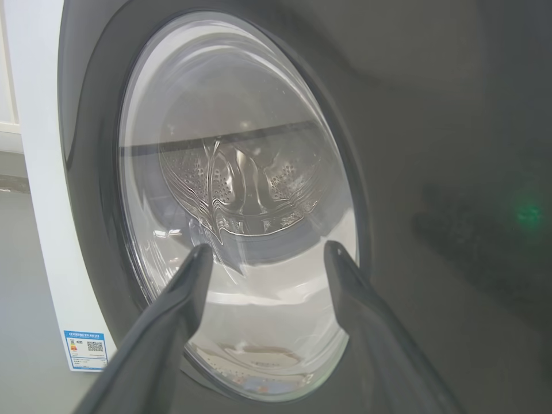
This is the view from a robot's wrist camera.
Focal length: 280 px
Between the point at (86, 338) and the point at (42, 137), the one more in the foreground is the point at (42, 137).
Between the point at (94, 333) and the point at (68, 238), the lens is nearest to the point at (68, 238).
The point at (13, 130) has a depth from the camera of 1.016 meters.
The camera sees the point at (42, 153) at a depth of 0.334 meters.
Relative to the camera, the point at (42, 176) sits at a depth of 0.347 meters.
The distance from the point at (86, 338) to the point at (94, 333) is 0.023 meters.
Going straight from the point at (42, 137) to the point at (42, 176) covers 0.052 meters.
